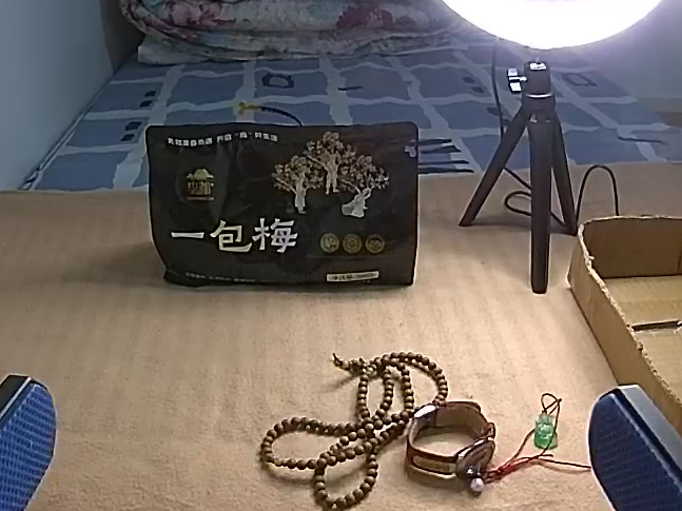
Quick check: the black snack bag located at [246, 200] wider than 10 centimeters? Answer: Yep
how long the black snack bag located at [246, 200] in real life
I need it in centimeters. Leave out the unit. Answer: 23.4
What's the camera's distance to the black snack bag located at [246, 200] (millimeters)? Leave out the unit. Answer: 562
